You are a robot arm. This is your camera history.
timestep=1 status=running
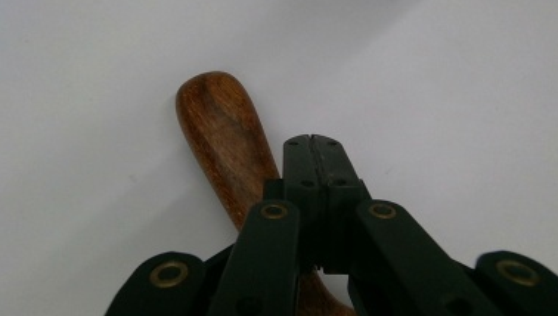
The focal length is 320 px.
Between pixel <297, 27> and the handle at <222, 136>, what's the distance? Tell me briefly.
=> Close to 74 mm.
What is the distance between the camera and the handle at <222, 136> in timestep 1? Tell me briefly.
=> Around 121 mm.
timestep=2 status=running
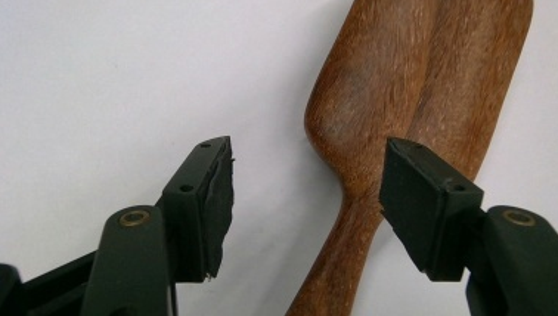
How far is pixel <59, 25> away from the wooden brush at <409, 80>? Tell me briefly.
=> That's roughly 193 mm.
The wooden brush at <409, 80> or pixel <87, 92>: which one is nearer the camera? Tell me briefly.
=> The wooden brush at <409, 80> is nearer the lens.
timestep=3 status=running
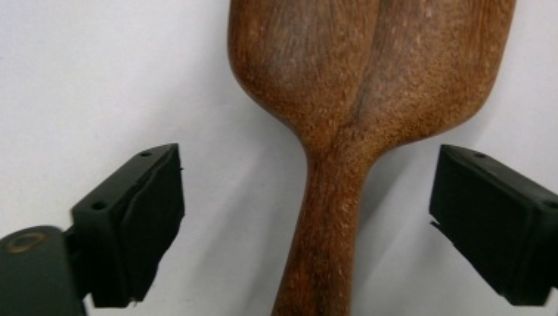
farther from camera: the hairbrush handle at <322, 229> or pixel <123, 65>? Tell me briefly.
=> Pixel <123, 65> is the farther one.
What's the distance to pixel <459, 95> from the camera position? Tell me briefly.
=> That's 92 mm.
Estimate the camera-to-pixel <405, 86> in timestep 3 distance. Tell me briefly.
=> Somewhere near 90 mm.
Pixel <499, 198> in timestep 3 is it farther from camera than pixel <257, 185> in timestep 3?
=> Nope
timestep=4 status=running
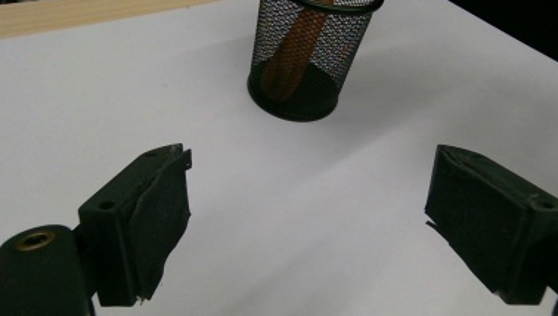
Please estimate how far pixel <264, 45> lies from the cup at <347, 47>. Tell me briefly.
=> About 61 mm.
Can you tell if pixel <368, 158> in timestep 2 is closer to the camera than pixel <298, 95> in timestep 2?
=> Yep
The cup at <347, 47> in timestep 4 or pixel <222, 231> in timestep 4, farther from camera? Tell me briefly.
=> The cup at <347, 47> in timestep 4 is further away.
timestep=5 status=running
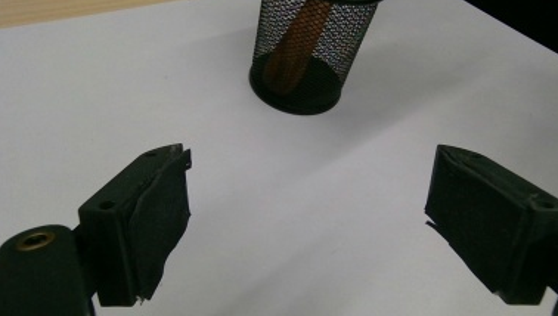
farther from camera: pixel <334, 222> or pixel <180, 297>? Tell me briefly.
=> Pixel <334, 222> is deeper.
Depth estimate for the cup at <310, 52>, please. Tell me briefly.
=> That's 222 mm.
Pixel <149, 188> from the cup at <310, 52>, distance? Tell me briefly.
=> Just about 174 mm.
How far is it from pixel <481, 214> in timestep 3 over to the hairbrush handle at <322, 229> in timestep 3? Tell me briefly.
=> Straight line: 42 mm.
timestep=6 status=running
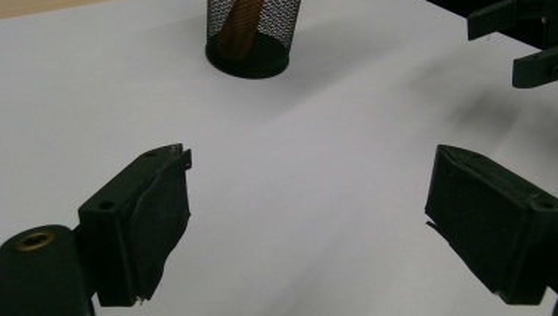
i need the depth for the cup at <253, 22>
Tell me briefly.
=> Roughly 261 mm.
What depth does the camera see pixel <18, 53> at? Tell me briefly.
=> It's roughly 269 mm from the lens.
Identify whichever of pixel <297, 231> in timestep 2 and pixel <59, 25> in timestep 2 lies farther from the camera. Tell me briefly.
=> Pixel <59, 25> in timestep 2 is deeper.
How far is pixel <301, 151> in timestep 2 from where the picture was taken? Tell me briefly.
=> Its depth is about 173 mm.
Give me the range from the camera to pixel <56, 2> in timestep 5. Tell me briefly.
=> That's 341 mm.
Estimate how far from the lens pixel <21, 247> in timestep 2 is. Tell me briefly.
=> Roughly 149 mm from the viewpoint.
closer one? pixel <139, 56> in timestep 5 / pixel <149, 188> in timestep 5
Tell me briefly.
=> Closer: pixel <149, 188> in timestep 5
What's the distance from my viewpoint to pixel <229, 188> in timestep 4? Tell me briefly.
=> Estimated at 216 mm.
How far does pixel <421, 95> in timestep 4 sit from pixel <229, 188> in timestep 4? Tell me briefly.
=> roughly 225 mm
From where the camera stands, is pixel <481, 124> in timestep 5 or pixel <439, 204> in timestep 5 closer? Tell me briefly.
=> Pixel <439, 204> in timestep 5, by the look of it.
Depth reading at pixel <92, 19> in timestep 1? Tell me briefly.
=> 152 mm, roughly.
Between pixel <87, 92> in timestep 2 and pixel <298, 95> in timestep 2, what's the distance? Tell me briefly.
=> roughly 115 mm
